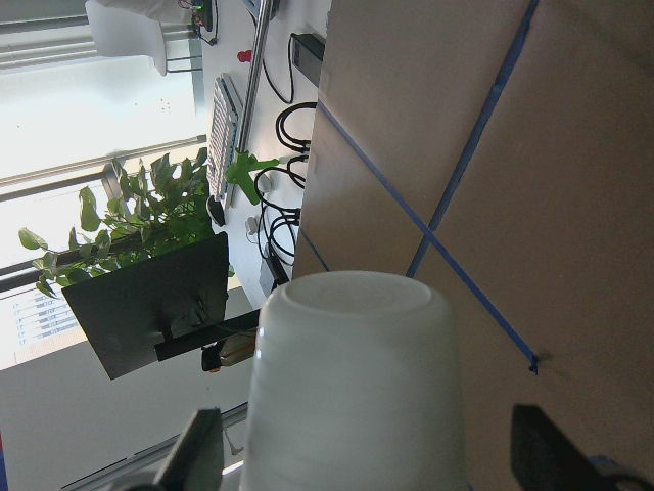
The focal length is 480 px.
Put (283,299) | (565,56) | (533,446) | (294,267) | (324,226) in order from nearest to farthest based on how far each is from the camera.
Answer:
(533,446) → (283,299) → (565,56) → (324,226) → (294,267)

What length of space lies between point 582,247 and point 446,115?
158 mm

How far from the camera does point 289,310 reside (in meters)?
0.16

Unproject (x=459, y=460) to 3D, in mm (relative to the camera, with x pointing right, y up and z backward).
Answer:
(52, -86, -189)

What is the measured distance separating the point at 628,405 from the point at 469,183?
20.6 cm

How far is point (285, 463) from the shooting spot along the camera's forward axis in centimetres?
14.8

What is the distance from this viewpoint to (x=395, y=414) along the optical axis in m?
0.15

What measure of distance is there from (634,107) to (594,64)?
3.6 cm

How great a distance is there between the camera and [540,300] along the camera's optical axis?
383 mm

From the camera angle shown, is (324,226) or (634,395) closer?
(634,395)

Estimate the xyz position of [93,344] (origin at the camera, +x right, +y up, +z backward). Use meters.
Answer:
(-0.508, -0.213, -1.024)

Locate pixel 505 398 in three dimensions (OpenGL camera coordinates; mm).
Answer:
(170, -147, -458)

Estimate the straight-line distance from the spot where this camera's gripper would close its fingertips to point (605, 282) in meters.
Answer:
0.25

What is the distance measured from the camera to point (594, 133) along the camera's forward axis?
0.989ft

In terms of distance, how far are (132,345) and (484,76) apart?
1.00m

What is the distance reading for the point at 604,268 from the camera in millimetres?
324

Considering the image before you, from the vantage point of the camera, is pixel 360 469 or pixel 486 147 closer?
pixel 360 469

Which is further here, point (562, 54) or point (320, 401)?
point (562, 54)

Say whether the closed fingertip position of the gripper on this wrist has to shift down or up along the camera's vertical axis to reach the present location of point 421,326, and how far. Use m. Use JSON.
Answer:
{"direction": "up", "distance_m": 0.029}

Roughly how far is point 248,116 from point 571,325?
63.8cm

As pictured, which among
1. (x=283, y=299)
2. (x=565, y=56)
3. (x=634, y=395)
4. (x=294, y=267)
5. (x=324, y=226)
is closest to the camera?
(x=283, y=299)

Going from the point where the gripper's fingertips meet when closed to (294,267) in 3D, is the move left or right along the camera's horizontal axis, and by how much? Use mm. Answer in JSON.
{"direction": "left", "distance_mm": 74}

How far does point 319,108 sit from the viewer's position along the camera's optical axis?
0.60 metres

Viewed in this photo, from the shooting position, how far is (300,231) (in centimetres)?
78.3

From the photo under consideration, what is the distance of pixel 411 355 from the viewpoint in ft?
0.52

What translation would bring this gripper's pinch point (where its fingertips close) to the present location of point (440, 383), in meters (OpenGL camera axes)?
(0.028, 0.009, -0.008)

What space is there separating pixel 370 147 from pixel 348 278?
1.203 ft
